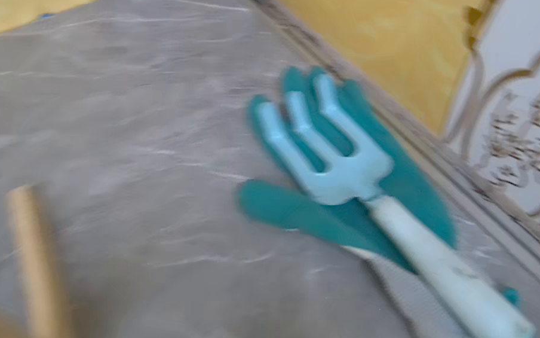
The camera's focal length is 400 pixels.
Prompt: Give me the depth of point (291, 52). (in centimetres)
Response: ~41.5 centimetres

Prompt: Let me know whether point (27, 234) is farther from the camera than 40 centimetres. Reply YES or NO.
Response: NO

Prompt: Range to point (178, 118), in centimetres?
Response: ~35.2 centimetres

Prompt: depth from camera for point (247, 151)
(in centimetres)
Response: ~33.0 centimetres

